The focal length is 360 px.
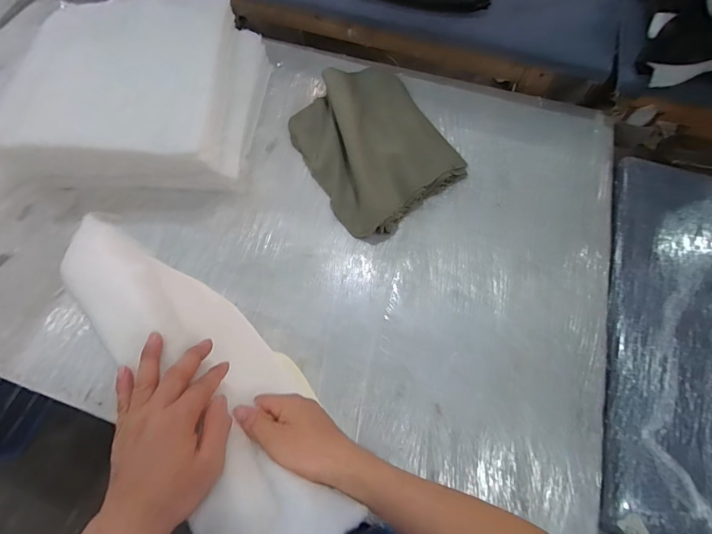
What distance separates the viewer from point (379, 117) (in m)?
1.018

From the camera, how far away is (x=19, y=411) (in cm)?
120.5

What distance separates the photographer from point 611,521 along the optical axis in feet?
2.111

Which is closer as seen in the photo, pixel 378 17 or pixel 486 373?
pixel 486 373

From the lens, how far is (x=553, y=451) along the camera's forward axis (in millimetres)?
690

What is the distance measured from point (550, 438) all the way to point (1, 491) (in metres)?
1.713

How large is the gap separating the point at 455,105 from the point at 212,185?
734 millimetres

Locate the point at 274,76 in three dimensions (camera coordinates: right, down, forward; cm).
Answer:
(-25.1, -58.8, 111.6)

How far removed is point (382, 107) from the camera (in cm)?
104.1

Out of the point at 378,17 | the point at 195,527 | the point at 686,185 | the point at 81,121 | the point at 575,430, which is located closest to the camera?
the point at 195,527

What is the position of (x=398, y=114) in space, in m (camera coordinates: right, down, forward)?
(0.121, -0.435, 1.034)

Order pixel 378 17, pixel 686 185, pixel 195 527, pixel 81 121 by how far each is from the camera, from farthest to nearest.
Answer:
pixel 378 17, pixel 686 185, pixel 81 121, pixel 195 527

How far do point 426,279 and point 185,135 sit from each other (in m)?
0.655

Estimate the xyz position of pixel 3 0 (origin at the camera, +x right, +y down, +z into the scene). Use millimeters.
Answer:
(-1254, -948, 1290)

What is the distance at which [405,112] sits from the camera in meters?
1.046

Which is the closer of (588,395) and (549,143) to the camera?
(588,395)

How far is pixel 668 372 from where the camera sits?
2.422ft

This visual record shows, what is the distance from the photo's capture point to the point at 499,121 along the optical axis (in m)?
1.041

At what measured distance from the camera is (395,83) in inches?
43.61

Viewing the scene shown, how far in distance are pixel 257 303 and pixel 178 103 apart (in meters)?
0.515

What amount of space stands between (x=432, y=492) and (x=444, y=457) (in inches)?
15.45

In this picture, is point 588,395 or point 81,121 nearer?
point 588,395

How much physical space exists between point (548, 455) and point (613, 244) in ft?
1.712
